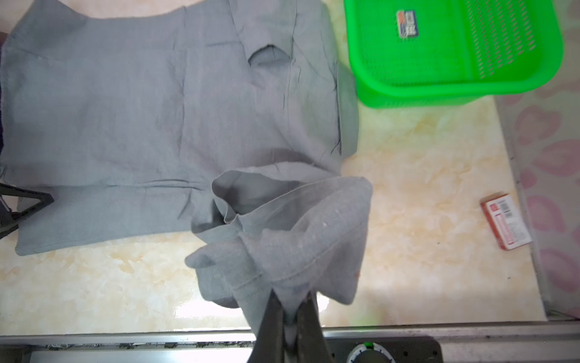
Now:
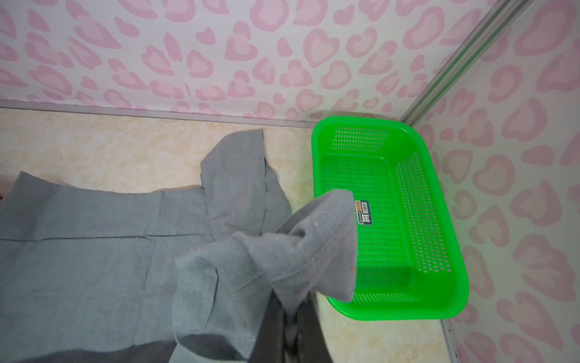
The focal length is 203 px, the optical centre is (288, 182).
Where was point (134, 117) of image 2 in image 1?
out of view
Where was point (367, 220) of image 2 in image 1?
[412, 31]
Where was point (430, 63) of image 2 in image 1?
out of view
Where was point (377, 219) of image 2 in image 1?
[426, 29]
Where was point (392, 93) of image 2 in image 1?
out of view
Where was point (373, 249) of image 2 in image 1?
[418, 64]
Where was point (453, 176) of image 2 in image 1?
out of view
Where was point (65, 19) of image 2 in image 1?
out of view
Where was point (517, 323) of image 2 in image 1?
out of view
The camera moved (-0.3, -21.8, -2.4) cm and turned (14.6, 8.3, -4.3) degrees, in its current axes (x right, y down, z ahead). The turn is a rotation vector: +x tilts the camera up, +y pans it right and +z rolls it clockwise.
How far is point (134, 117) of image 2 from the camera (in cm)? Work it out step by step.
Match in image 1: out of view, so can't triangulate
Depth ≈ 52.0 cm
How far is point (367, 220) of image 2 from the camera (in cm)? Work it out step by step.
Match in image 1: (412, 31)
Lens distortion: small, but non-square pixels can throw off triangulation
Depth ≈ 47.2 cm
